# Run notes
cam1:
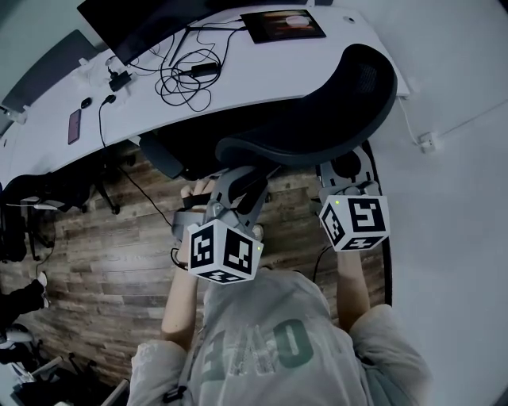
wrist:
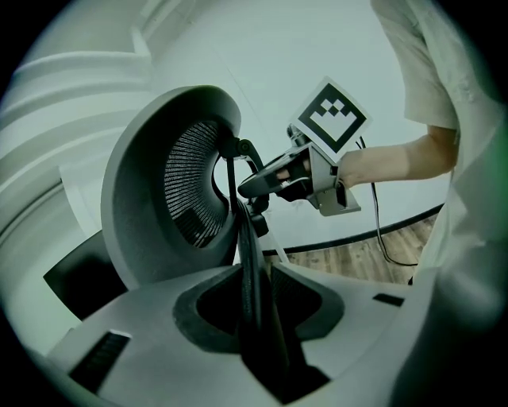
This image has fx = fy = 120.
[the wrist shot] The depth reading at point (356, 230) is 91.1 centimeters.
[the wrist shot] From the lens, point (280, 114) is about 70.6 centimeters away.
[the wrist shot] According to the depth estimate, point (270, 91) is 63.5 centimeters from the camera.
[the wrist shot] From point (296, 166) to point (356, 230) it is 121.6 centimeters.
